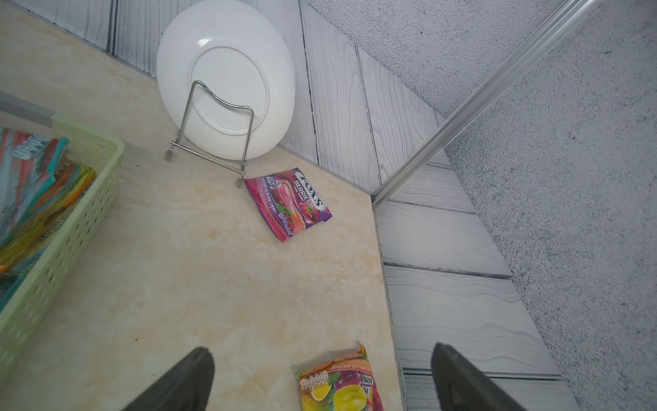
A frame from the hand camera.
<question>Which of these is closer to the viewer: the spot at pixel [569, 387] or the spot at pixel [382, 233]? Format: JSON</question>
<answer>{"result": "spot at pixel [569, 387]"}</answer>
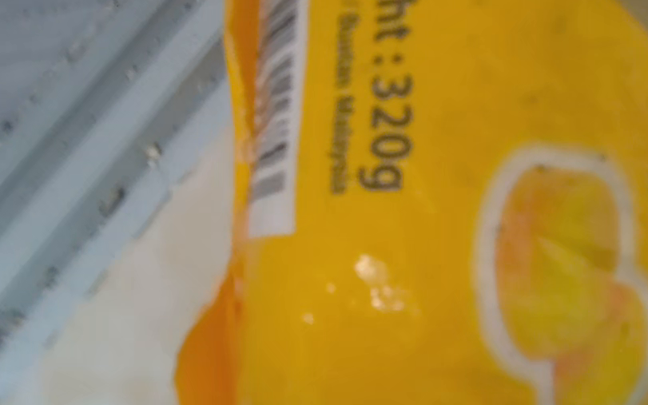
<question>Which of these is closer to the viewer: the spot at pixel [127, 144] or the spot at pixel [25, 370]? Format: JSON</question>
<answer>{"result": "spot at pixel [25, 370]"}</answer>
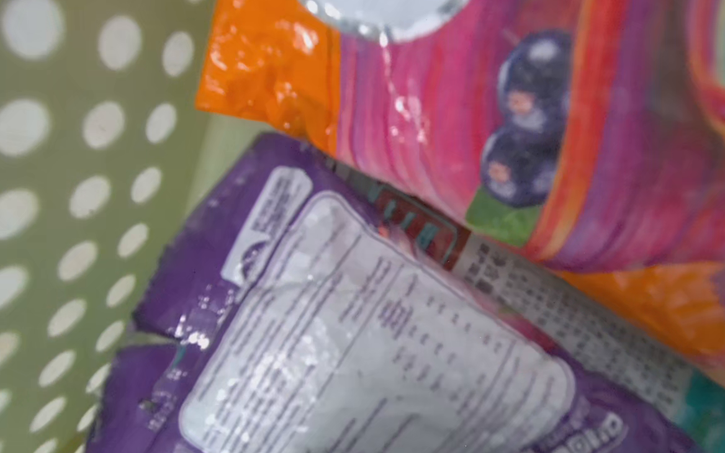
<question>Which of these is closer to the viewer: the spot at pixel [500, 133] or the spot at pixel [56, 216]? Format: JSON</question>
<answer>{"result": "spot at pixel [500, 133]"}</answer>
